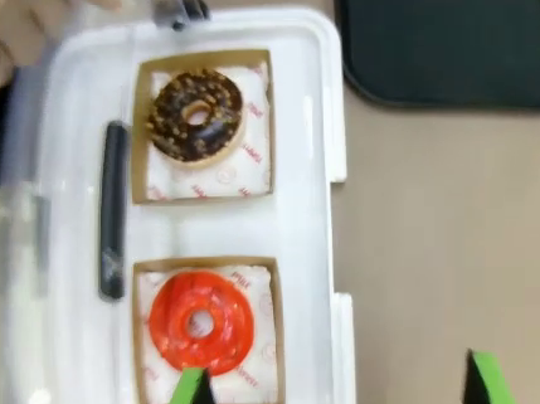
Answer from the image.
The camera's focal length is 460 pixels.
In photo terms, if a rope tied to the white tray seen at (72,384) is pulled rightwards, does the white tray seen at (72,384) move away from the centre or toward the centre? toward the centre
Suppose the image is mirrored top-to-bottom; is the red-glazed donut seen at (190,292) then positioned lower in it than the chocolate donut seen at (195,116)? no
Of the two upright gridlines in a rule-of-thirds overlay, which one, left or right, is closer to the white tray seen at (72,384)? left
